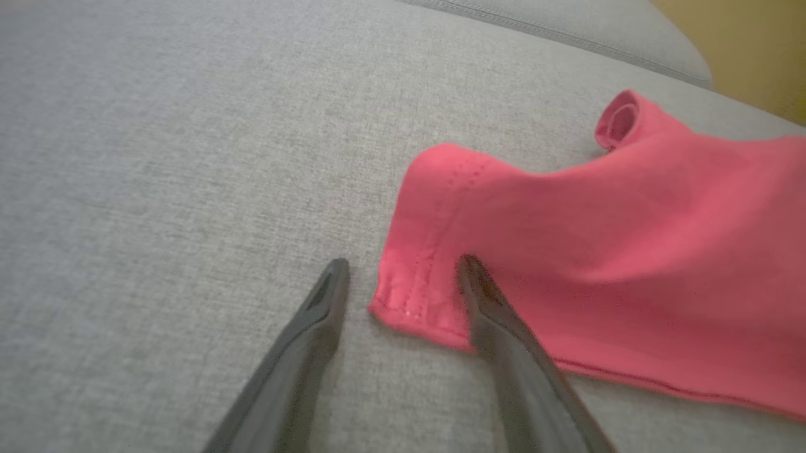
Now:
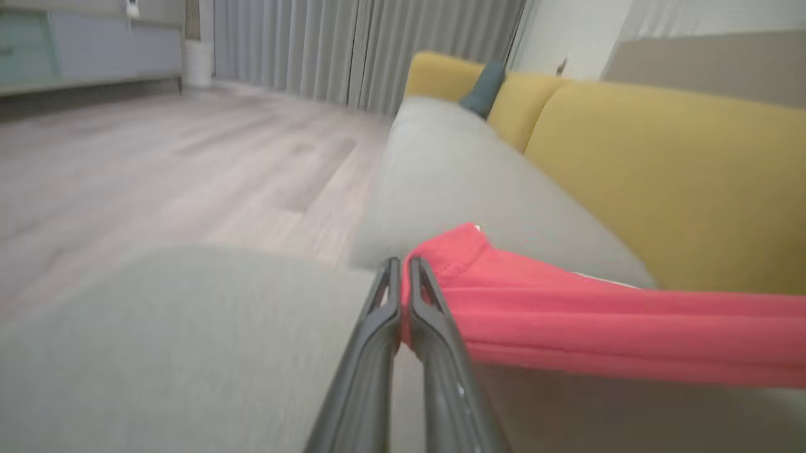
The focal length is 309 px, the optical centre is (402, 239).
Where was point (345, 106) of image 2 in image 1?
out of view
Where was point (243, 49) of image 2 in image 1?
out of view
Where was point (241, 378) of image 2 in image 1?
[250, 16]
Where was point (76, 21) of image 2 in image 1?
out of view
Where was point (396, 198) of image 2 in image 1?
out of view
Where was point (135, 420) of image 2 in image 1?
[140, 30]
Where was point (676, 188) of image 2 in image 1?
out of view
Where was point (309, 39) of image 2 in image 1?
out of view
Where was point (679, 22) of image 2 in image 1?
out of view
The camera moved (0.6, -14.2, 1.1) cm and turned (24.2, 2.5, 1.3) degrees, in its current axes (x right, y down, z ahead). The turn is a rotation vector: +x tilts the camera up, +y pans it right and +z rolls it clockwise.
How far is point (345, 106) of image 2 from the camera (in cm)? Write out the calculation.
Same point in image 1: out of view, so can't triangulate
Depth ≈ 334.7 cm
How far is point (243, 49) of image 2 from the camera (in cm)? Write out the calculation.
Same point in image 1: out of view, so can't triangulate
Depth ≈ 310.4 cm
